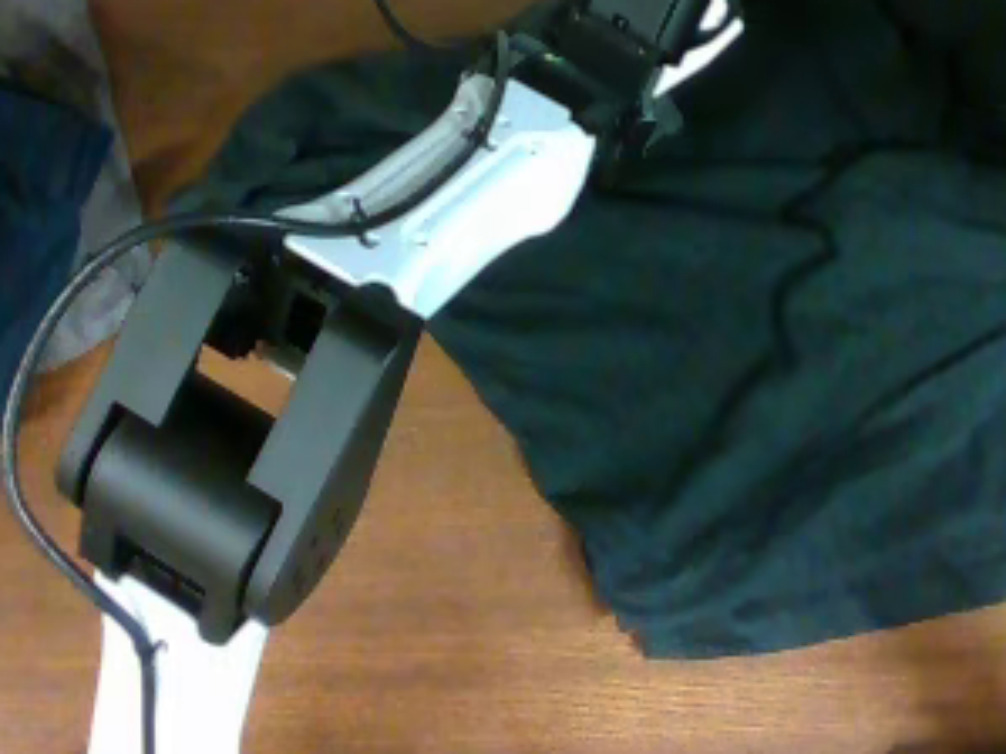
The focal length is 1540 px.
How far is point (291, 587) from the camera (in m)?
0.524
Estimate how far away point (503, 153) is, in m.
0.625
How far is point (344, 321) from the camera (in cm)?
50.8
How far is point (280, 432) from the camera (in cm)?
51.0
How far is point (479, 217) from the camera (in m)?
0.593
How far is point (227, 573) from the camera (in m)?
0.517
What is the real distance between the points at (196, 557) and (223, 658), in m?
0.059
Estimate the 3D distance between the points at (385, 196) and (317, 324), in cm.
5.9
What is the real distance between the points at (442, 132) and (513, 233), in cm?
5.5
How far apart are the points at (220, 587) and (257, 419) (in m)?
0.059
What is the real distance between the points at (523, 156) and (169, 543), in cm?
20.6
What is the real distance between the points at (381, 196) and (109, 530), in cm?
15.1
